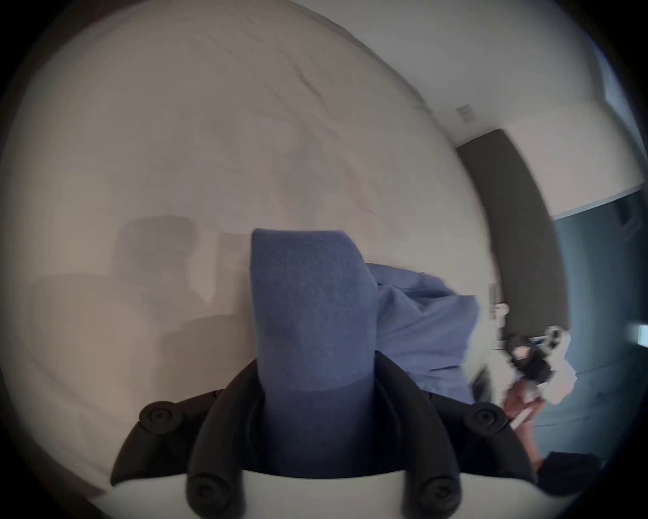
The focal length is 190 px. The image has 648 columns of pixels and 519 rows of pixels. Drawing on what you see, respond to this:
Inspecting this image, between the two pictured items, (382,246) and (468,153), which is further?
(468,153)

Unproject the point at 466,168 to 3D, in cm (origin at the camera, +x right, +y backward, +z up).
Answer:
(111.7, -112.3, 72.5)

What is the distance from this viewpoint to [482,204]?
3.327 ft

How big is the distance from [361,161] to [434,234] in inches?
6.79

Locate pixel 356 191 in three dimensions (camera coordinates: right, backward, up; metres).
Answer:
(0.031, -0.175, 0.066)

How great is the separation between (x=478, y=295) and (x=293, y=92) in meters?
0.63

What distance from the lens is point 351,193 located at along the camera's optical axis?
0.559 feet

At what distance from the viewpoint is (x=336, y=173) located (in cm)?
16.4

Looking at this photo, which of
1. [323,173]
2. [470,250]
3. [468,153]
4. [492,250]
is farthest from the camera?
[468,153]

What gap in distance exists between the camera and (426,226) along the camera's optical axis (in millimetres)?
259

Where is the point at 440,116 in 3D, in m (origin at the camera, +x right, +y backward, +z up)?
(0.843, -0.963, 1.044)

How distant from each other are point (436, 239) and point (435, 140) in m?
0.57

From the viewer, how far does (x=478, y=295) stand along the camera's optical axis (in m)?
0.44

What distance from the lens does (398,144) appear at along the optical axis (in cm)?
28.0

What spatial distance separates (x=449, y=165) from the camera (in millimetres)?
571

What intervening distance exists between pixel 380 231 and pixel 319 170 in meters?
0.08

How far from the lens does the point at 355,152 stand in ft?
0.63

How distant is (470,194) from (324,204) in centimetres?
101.3

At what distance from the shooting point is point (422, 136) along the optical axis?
0.42m

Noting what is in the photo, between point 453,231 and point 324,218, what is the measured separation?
357mm

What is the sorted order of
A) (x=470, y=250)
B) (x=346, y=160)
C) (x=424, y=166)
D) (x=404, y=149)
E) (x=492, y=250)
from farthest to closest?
1. (x=492, y=250)
2. (x=470, y=250)
3. (x=424, y=166)
4. (x=404, y=149)
5. (x=346, y=160)

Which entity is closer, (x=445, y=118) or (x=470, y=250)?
(x=470, y=250)

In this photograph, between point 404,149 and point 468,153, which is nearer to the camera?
point 404,149
